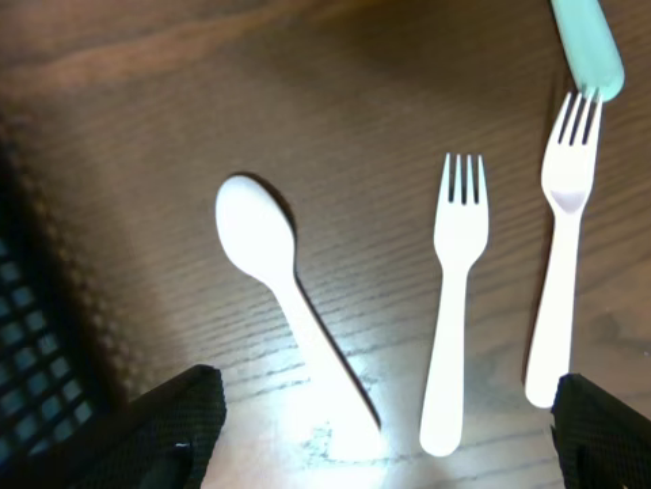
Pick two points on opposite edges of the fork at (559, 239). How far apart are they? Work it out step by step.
Actual span ~ 15.9 cm
Edges: (539, 406), (577, 96)
Span in the image = sqrt((577 - 539)**2 + (406 - 96)**2) = 312 px
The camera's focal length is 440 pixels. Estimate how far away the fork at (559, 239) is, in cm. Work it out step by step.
Depth = focal length * actual span / span in the image = 440 * 15.9 / 312 = 22.4 cm
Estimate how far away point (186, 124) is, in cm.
20.8
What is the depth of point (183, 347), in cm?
22.9
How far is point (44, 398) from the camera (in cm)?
18.4
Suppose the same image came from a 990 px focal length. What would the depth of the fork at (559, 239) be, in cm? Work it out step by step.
Depth = focal length * actual span / span in the image = 990 * 15.9 / 312 = 50.5 cm
